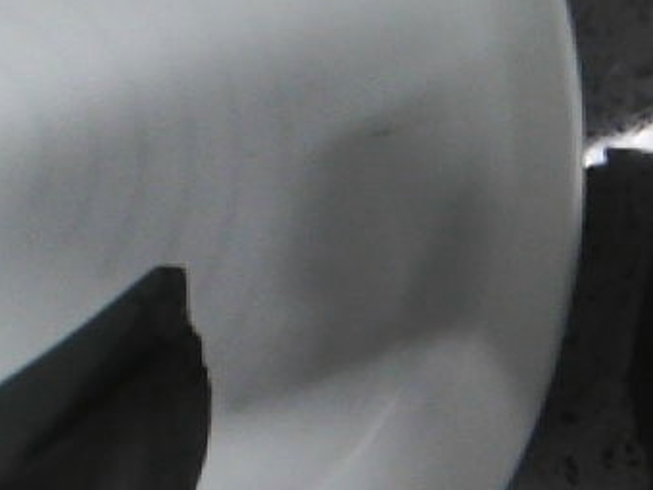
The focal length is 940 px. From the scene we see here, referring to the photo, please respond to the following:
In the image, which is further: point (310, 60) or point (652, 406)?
point (310, 60)

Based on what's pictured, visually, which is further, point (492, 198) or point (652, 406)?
point (492, 198)

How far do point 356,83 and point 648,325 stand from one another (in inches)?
2.05

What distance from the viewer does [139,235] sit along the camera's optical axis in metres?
0.14

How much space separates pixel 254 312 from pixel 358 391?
0.75 inches

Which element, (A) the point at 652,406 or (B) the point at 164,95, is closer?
(A) the point at 652,406

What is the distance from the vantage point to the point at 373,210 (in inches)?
5.39

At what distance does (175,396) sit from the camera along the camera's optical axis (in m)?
0.11

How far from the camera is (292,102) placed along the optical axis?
135mm

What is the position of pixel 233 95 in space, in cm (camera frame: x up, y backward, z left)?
(2.2, -13.6, 1.3)

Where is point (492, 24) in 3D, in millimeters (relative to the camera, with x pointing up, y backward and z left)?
(31, -129, -23)

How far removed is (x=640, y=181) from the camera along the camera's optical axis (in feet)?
0.43

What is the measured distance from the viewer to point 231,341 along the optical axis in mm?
144

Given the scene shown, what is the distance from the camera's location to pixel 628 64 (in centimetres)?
12.7

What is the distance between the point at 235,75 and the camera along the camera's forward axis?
13.6cm

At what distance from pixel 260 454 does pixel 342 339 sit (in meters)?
0.02

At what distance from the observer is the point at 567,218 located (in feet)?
0.44

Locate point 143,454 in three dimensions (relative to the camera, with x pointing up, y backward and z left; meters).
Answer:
(-0.021, -0.102, 0.018)

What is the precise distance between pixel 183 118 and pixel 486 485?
70 mm

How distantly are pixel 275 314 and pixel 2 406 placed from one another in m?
0.06
